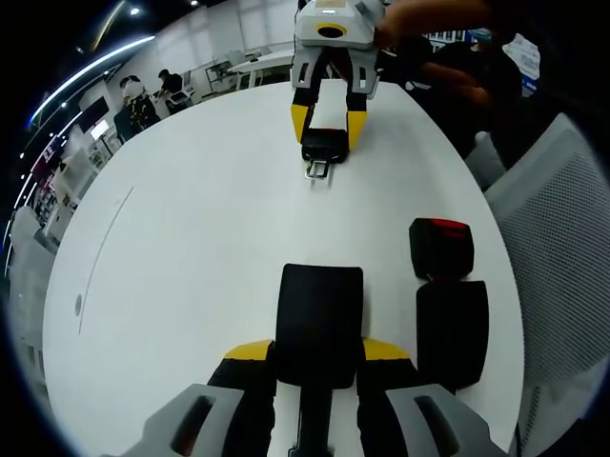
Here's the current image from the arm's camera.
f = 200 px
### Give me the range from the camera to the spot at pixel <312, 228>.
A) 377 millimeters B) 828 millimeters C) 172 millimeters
C

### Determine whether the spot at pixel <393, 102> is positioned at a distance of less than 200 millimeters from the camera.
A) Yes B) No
B

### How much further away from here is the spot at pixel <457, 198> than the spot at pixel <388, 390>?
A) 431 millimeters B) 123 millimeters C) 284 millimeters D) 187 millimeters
B

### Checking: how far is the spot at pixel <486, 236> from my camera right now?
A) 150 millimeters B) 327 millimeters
A

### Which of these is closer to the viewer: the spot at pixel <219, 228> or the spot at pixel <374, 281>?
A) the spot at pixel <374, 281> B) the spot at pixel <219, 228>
A

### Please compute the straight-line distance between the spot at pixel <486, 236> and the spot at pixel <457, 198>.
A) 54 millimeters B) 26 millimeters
A

